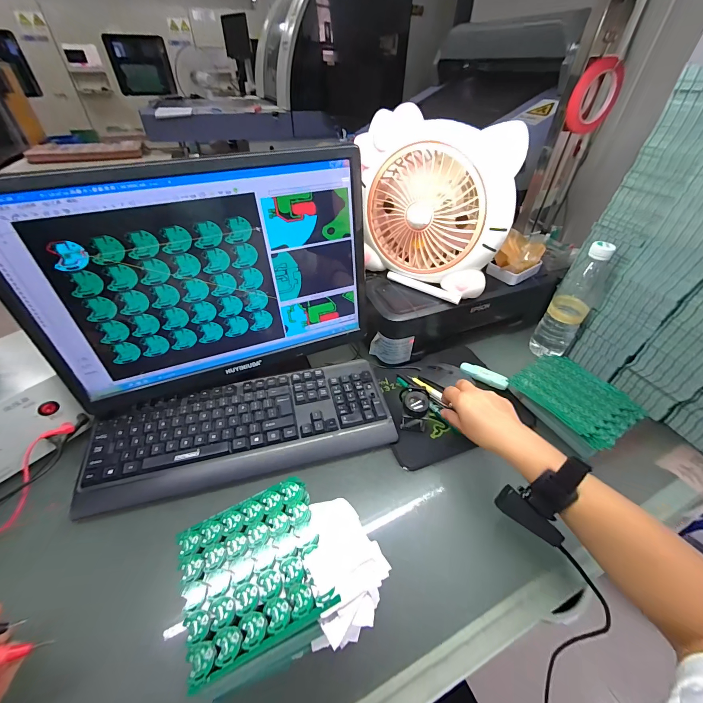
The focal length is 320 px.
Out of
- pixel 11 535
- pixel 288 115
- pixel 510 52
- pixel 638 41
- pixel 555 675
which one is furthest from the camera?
pixel 288 115

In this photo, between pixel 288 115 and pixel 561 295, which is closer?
pixel 561 295

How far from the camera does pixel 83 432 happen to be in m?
0.47

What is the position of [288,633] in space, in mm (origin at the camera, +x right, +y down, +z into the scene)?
(-50, 223, 250)

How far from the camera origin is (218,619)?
259 millimetres

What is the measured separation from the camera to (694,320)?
0.45m

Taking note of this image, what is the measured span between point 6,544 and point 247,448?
0.31 meters

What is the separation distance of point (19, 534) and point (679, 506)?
0.88m

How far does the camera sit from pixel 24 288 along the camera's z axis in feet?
1.19

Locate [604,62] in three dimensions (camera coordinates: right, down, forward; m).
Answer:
(0.463, -0.529, 0.577)

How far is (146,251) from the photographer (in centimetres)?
38.0

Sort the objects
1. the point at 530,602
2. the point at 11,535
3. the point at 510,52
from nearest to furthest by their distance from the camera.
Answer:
the point at 530,602
the point at 11,535
the point at 510,52

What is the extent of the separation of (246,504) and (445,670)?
0.25m

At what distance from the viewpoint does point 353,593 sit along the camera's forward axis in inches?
10.54

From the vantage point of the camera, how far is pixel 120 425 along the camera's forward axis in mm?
466

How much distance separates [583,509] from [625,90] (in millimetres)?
1777

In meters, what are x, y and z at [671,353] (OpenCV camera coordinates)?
(0.490, 0.002, 0.483)

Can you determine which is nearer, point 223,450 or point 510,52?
point 223,450

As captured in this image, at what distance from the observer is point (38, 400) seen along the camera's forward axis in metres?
0.42

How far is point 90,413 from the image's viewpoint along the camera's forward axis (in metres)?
0.47

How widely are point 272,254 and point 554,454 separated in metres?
0.43

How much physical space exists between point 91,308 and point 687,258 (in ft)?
2.61

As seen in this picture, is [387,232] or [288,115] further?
[288,115]
